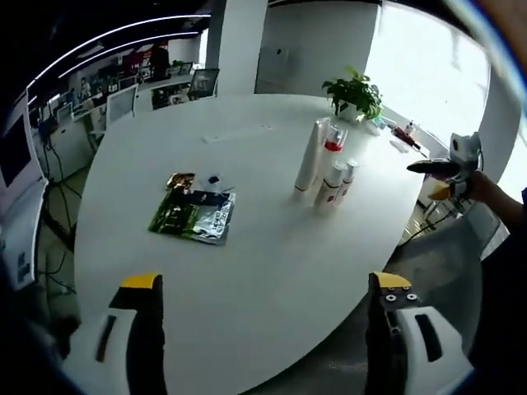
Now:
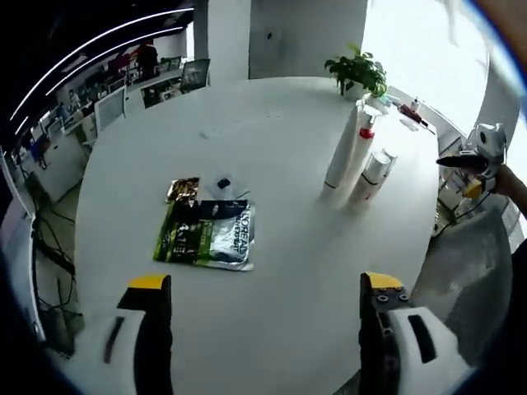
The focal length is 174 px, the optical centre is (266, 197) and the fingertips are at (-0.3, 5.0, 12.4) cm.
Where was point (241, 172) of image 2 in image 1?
[230, 172]
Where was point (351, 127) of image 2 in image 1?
[314, 138]
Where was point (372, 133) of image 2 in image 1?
[339, 147]
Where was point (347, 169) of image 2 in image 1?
[313, 175]
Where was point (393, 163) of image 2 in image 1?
[354, 171]
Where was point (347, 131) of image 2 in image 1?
[311, 142]
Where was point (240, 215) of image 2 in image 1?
[222, 204]
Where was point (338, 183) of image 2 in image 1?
[305, 186]
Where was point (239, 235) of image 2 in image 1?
[219, 218]
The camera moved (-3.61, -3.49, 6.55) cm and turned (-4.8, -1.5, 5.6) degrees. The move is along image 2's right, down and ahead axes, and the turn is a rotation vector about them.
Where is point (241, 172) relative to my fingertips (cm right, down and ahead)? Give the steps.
Same point in image 1: (230, 172)
Lens distortion: small
Without the rotation = (230, 172) rotated by (4.8, 1.5, -5.6) degrees = (231, 161)
Parallax in y = 161 - 172 = -11 px
Pixels from centre = 161 - 197 = -36 px
Depth = (focal length * move down - pixels from centre * move ahead) / parallax = (174 * (-3.49) - (-36) * 6.55) / (-11) = (-607.26 - (-235.8)) / (-11) = -371.46 / (-11) = 33.8 cm
Right of the camera = (x - centre x) * depth / focal length = (241 - 266) * 33.8 / 174 = -4.9 cm
Down from the camera = (y - centre y) * depth / focal length = (172 - 197) * 33.8 / 174 = -4.9 cm
Offset = (right, down, depth) - fingertips = (-4.9, -4.9, 33.8) - (-0.3, 5.0, 12.4) = (-4.6, -9.9, 21.4) cm
If I closed now, would that point be between the fingertips? no
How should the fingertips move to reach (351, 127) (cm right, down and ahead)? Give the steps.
Same point in image 1: (314, 138)
Lens distortion: too large to triangulate
Estimated depth ~ 19.3 cm
Right of the camera ~ 11.0 cm
Down from the camera ~ -9.1 cm
Offset = (right, down, depth) - fingertips = (11.0, -9.1, 19.3) - (-0.3, 5.0, 12.4) = (11.3, -14.1, 6.9) cm
If I closed now, would that point be between the fingertips? no
